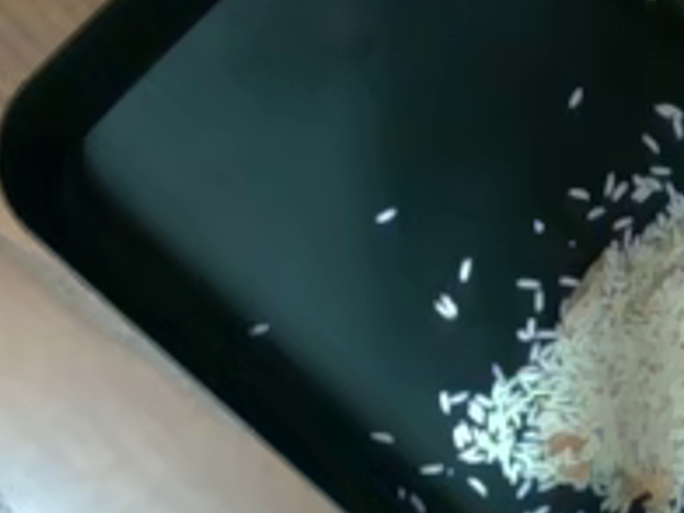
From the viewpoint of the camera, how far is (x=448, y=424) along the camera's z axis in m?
0.323

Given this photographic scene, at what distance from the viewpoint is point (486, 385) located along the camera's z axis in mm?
324

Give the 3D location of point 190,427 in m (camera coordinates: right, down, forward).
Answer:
(-0.041, 0.047, 0.319)

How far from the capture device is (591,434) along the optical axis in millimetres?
325

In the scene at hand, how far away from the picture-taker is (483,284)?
0.326 meters

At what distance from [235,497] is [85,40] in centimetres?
12.8

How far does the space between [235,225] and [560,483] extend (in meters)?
0.118

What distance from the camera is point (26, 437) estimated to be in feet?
1.036

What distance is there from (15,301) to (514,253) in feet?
0.452

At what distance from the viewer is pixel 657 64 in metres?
0.334

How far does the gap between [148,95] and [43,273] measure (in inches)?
2.21

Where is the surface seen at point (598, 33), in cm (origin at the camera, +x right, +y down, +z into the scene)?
(7.7, -6.7, 33.3)

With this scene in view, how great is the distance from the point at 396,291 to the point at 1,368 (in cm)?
10.8

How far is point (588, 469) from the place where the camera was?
1.064 ft

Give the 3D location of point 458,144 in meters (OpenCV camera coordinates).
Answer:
(0.035, -0.032, 0.328)

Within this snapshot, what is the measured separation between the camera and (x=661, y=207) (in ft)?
1.084

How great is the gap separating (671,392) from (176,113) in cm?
16.4

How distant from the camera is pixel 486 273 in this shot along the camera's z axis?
0.326 metres
